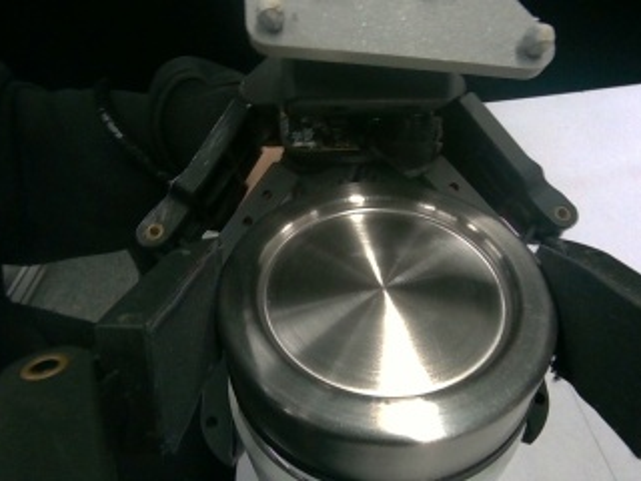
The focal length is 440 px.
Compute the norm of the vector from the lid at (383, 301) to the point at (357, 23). Around 55 millimeters
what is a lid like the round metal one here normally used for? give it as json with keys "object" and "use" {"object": "lid", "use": "closing or covering a container"}
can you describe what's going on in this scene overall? a round, shiny metal lid on a pale container sits between the dark jaws of a gripper. there's a grey plate with bolts at the top, and some black mechanical parts and a cable around it. the background is mostly dark, with a white surface on the right.
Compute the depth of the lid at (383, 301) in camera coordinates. Around 84 millimeters
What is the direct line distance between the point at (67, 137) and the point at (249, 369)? Around 278 millimeters
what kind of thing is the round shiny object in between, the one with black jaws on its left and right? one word lid
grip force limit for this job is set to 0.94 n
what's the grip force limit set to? 0.94 n
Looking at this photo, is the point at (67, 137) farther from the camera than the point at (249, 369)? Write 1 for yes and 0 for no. 1
